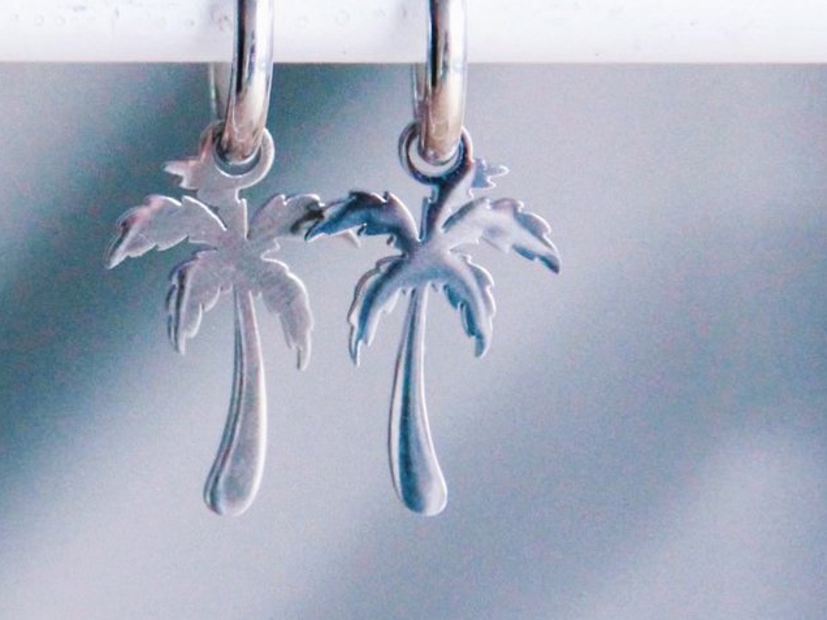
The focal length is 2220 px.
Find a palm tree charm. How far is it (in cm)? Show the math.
Position in the image: (431, 273)
Opposite edges: (402, 501), (462, 133)
Span in the image = √((462 - 402)² + (501 - 133)²) = 373 px
True span ≈ 2.1 cm
Distance = focal length × true span / span in the image = 2220 × 2.1 / 373 = 12.5 cm
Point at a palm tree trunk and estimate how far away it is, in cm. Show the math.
Position in the image: (242, 419)
Opposite edges: (232, 512), (250, 293)
Span in the image = √((250 - 232)² + (512 - 293)²) = 220 px
True span ≈ 1.3 cm
Distance = focal length × true span / span in the image = 2220 × 1.3 / 220 = 13.1 cm
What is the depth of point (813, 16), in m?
0.120
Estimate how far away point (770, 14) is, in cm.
12.0
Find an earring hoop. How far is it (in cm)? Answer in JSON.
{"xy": [246, 64], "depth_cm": 11.7}
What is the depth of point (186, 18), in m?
0.119
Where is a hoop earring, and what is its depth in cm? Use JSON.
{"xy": [230, 234], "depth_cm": 12.5}
